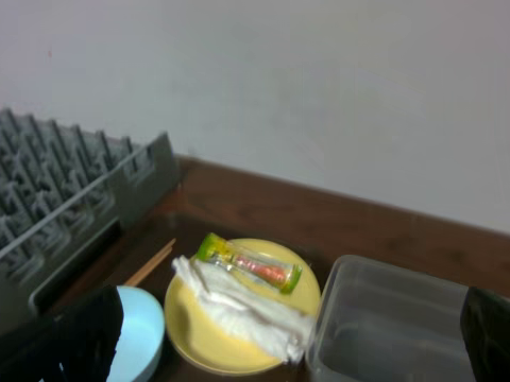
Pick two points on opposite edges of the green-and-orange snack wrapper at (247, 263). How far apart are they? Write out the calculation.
Real size: about 13.6 cm
Endpoints: (201, 246), (298, 282)
Size in the image = sqrt((298 - 201)^2 + (282 - 246)^2) = 103 px
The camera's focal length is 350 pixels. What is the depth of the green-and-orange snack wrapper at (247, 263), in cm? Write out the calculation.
Depth = focal length * real size / size in the image = 350 * 13.6 / 103 = 46.2 cm
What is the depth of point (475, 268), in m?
0.493
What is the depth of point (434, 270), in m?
0.490
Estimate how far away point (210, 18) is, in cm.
51.7
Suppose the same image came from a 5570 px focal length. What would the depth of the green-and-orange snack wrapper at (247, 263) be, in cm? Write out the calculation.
Depth = focal length * real size / size in the image = 5570 * 13.6 / 103 = 735.5 cm
